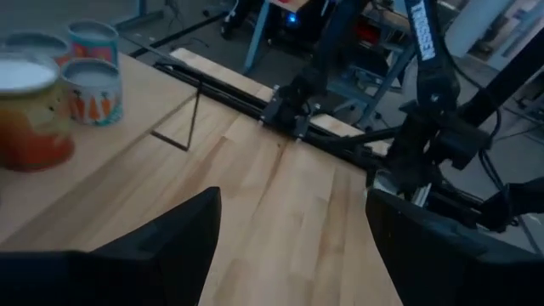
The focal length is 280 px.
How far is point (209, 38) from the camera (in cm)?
294.4
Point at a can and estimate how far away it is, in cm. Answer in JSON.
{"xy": [36, 143], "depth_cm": 25.7}
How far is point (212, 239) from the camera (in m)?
0.095
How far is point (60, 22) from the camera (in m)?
2.235
